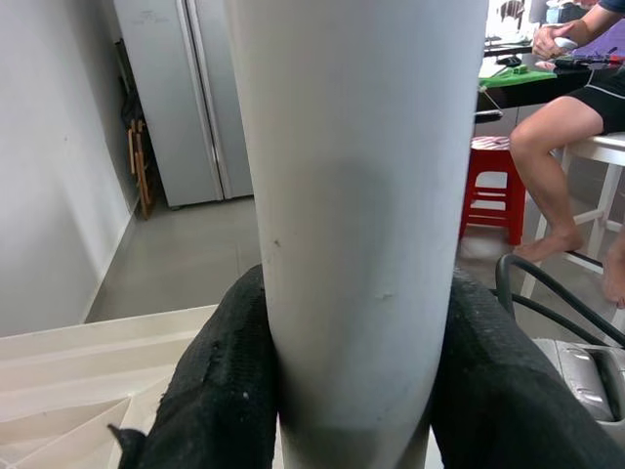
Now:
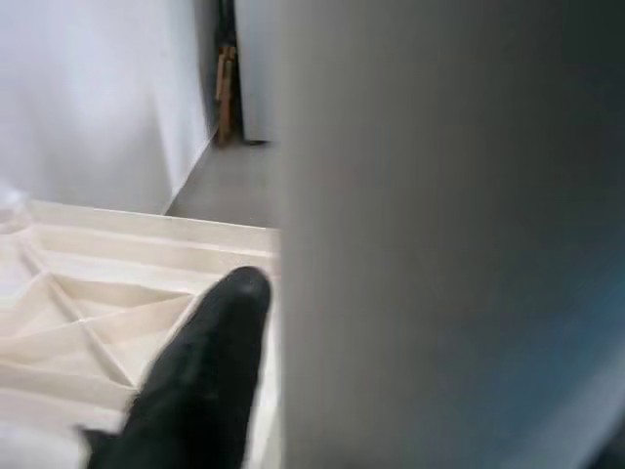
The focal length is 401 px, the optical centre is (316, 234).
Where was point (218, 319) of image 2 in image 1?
on the gripper
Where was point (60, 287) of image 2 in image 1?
out of view
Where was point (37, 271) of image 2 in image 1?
out of view
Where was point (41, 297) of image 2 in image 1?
out of view
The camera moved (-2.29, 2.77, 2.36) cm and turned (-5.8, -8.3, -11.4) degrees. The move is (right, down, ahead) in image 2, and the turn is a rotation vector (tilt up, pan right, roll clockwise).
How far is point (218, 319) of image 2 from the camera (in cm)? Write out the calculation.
Match in image 1: it moves with the camera, so can't triangulate
Depth ≈ 8.0 cm
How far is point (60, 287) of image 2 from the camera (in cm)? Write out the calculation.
Match in image 1: out of view, so can't triangulate
Depth ≈ 42.5 cm
